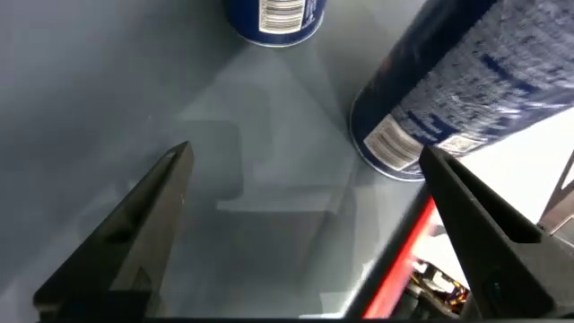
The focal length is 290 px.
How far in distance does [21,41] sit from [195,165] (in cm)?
13.6

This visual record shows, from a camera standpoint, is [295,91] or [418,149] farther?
[295,91]

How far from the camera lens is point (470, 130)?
11.0 centimetres

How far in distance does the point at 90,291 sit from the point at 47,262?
0.114 meters

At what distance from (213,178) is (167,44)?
0.095 meters

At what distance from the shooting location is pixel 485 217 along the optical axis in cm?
8.6

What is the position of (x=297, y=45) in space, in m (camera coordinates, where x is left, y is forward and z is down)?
(-0.008, 0.193, -0.082)

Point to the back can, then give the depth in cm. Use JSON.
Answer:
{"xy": [273, 18], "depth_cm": 16.2}

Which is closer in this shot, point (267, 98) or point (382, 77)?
point (382, 77)

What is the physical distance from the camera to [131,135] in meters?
0.168

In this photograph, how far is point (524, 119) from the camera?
98mm

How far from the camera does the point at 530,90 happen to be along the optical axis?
3.36 inches

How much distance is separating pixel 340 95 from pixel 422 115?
7.4cm

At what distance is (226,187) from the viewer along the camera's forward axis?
16.3 cm

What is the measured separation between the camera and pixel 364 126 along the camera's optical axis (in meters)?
0.156

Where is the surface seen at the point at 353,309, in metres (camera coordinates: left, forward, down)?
(-0.035, 0.150, 0.072)

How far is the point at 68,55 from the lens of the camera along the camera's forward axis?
179mm
